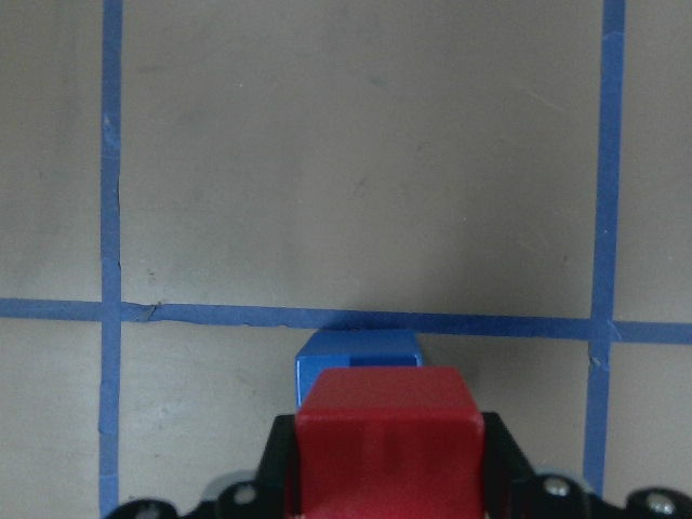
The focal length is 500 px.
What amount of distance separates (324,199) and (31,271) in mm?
155

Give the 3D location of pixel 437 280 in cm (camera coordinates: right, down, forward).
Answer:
(4.2, 1.0, 24.0)

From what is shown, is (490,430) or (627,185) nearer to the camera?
(490,430)

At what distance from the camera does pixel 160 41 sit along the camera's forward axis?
0.25 m

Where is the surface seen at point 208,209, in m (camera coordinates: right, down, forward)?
(-0.069, -0.025, 0.247)

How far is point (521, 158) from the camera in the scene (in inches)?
9.25

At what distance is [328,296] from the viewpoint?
0.801 feet

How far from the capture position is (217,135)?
0.24 meters

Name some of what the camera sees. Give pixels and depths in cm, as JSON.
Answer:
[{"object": "red block", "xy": [389, 434], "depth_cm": 13.3}, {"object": "blue block", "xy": [357, 348], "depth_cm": 20.4}]

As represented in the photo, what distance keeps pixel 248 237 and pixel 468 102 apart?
4.85 inches

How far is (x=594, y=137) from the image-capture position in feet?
0.76

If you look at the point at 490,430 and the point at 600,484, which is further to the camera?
the point at 600,484

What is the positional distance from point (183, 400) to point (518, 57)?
0.759 ft

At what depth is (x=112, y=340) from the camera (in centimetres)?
25.3

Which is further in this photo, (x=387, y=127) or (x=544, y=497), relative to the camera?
(x=387, y=127)

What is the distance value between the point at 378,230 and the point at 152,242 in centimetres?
11.2

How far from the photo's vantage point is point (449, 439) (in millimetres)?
131

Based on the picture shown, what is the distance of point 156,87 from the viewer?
24.7 centimetres
